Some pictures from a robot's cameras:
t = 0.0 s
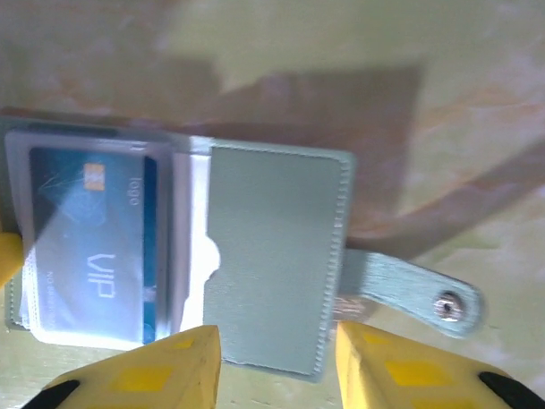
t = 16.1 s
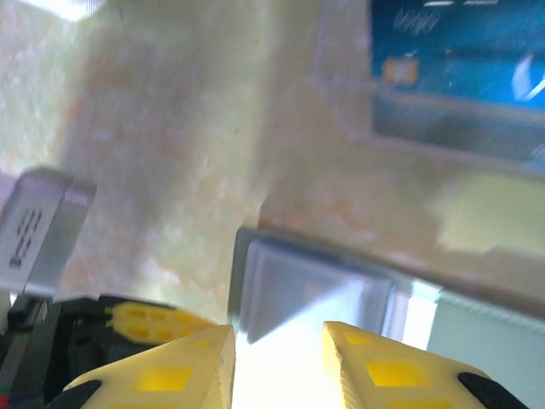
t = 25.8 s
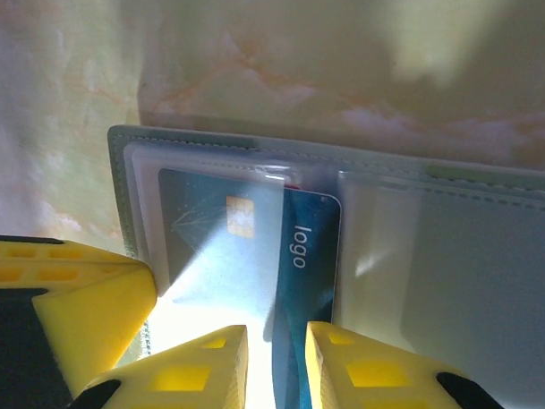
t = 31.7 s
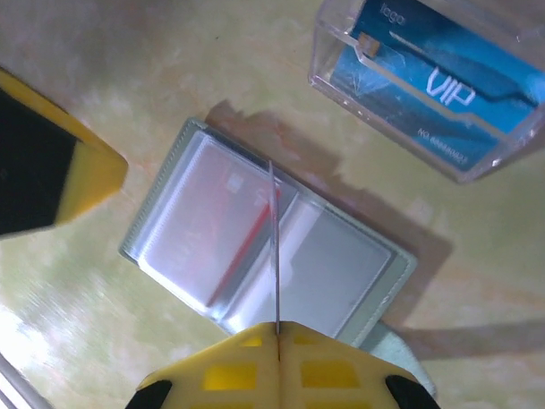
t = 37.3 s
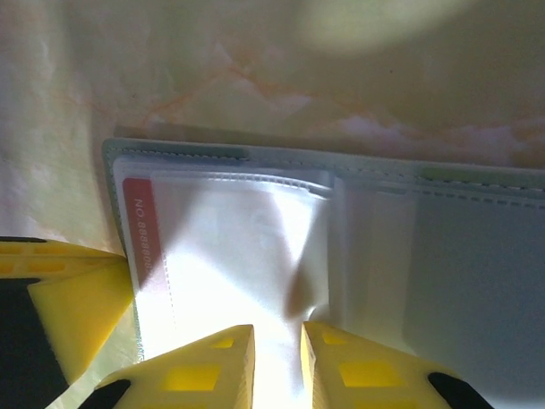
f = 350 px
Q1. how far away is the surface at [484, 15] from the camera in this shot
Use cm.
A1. Approximately 6.2 cm

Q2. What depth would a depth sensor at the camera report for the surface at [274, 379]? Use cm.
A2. Approximately 10.8 cm

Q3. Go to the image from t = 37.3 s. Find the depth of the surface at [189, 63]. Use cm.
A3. Approximately 9.7 cm

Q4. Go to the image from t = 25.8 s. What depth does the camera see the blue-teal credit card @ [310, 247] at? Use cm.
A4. Approximately 8.6 cm

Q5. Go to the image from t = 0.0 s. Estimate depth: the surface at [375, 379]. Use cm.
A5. Approximately 6.3 cm

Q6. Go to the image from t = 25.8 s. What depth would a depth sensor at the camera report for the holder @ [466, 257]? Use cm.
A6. Approximately 7.2 cm

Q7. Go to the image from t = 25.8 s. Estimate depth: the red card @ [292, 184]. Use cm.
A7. Approximately 8.3 cm

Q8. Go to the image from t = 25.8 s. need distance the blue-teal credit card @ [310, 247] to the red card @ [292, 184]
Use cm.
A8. Approximately 1.6 cm

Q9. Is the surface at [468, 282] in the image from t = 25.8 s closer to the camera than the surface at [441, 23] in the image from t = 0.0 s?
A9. Yes

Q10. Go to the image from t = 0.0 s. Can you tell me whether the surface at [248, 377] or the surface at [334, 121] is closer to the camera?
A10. The surface at [334, 121]

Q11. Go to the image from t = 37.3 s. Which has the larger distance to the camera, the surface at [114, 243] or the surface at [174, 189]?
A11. The surface at [114, 243]

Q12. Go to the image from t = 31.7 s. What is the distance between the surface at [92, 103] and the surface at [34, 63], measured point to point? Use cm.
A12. Approximately 6.2 cm

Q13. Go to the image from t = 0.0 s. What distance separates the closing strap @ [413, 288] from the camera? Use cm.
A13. Approximately 15.6 cm

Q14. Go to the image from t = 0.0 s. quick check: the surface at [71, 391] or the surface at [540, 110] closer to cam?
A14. The surface at [71, 391]

